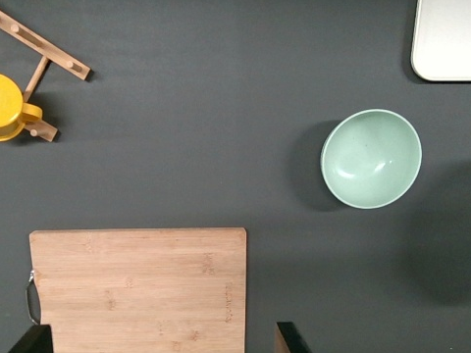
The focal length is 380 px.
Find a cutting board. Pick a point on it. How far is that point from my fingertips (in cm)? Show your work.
Where the fingertips would meet: at (165, 347), depth ≈ 16.4 cm
Cutting board: at (134, 298), depth ≈ 59.3 cm
Forward = object depth − fingertip depth = 59.3 − 16.4 = 42.9 cm
Right of the fingertips ≈ -7.5 cm
Down from the fingertips ≈ 8.5 cm
Distance = √(forward² + right² + down²) = √(42.9² + (-7.5)² + 8.5²) = 44.4 cm
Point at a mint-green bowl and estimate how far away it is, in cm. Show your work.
Position in the image: (373, 151)
Opposite edges: (345, 119), (398, 198)
Apparent size = √((398 − 345)² + (198 − 119)²) = 95 px
Actual size ≈ 13.0 cm
Depth = focal length × actual size ÷ apparent size = 380 × 13.0 ÷ 95 = 52.0 cm
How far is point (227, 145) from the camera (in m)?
0.56
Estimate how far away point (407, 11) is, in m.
0.52
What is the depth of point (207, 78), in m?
0.54
